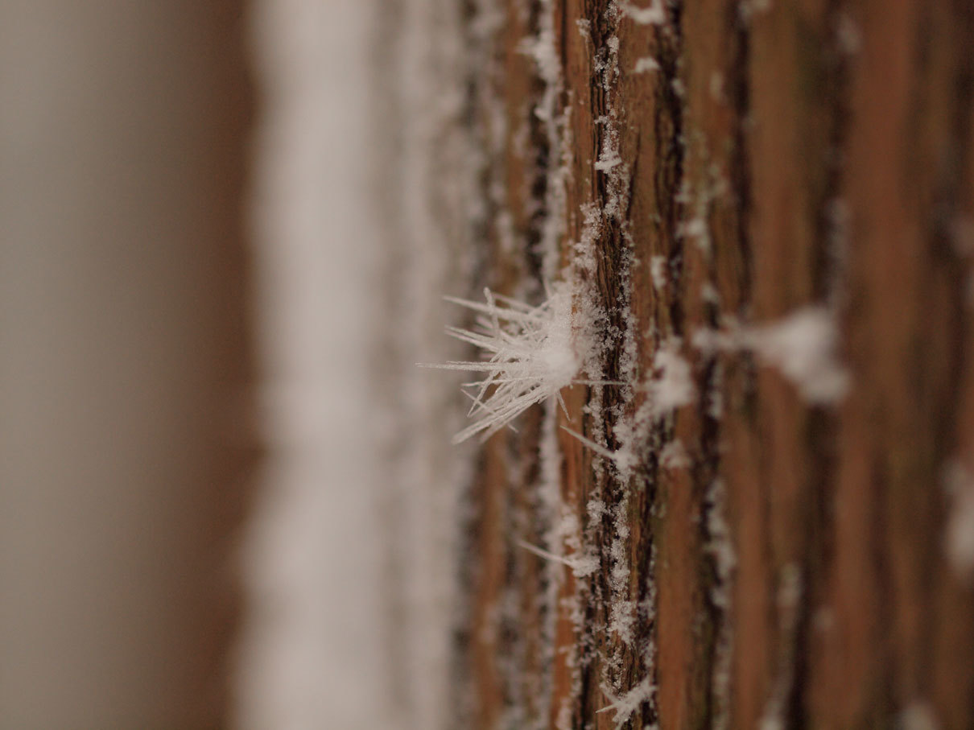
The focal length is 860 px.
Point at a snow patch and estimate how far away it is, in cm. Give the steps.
Pixel: (792, 352)
Edges: (696, 332), (847, 371)
Span in pixels = √((847 − 696)² + (371 − 332)²) = 156 px
Physical span ≈ 1.4 cm
Depth = focal length × physical span / span in pixels = 860 × 1.4 / 156 = 7.7 cm
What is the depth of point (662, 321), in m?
0.095
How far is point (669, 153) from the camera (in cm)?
9.2
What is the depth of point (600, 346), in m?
0.104
